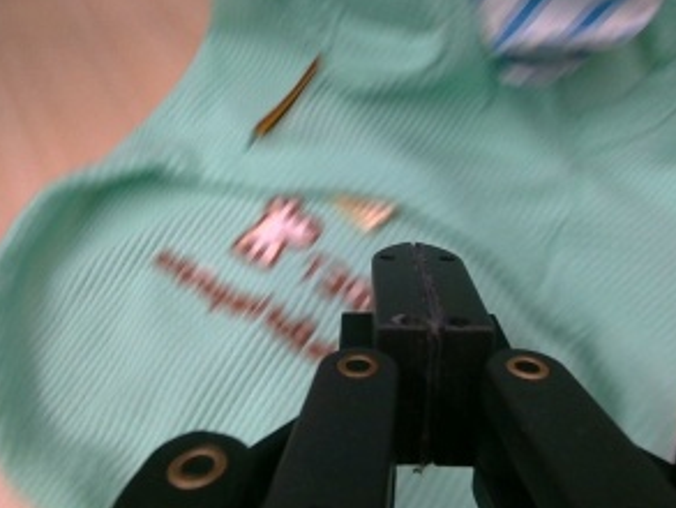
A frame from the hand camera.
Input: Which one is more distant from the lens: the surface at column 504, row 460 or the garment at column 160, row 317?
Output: The garment at column 160, row 317 lies farther out.
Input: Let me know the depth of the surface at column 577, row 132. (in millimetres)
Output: Its depth is about 157 mm.
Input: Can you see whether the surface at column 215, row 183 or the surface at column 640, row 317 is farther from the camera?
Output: Farther: the surface at column 215, row 183
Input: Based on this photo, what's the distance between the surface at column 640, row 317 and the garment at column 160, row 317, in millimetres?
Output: 131 mm
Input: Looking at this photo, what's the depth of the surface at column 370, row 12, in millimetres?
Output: 183 mm from the camera.
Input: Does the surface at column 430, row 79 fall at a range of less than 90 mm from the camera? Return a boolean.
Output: false
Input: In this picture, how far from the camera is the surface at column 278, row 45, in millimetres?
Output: Approximately 191 mm.
